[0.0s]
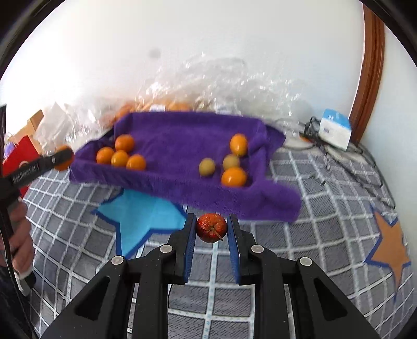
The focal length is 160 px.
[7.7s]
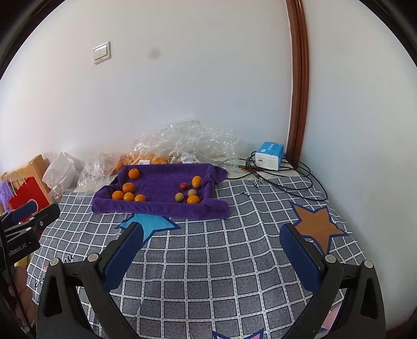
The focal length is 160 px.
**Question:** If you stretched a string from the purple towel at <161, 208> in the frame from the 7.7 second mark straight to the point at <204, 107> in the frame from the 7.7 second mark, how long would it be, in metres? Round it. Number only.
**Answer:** 0.42

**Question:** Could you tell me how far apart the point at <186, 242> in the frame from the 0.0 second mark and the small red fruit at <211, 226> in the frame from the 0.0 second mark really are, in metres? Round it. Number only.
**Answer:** 0.03

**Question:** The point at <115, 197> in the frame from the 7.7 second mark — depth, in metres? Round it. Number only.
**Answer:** 0.41

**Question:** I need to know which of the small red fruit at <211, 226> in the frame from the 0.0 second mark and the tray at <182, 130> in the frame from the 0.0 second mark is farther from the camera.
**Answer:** tray

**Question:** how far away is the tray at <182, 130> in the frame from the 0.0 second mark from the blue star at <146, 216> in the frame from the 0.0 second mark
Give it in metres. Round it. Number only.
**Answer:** 0.21

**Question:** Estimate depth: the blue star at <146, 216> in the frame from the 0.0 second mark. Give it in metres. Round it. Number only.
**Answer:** 0.19

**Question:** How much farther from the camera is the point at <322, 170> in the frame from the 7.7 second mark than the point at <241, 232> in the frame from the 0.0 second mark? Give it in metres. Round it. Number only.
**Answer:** 0.40

